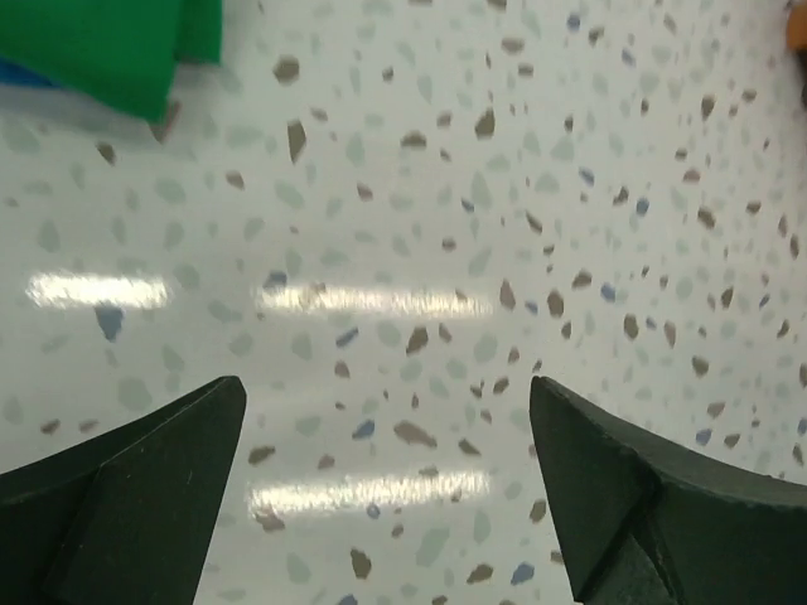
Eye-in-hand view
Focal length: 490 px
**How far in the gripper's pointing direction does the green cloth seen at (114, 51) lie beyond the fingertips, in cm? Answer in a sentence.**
The approach depth from the fingertips to the green cloth seen at (114, 51) is about 15.7 cm.

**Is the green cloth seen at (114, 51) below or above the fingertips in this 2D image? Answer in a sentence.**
The green cloth seen at (114, 51) appears above the fingertips in the 2D image.

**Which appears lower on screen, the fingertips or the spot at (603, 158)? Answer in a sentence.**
The fingertips are lower in the picture.

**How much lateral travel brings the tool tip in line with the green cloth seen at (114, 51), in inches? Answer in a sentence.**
To be in line with the green cloth seen at (114, 51), the fingertips should slide 5.0 in left.

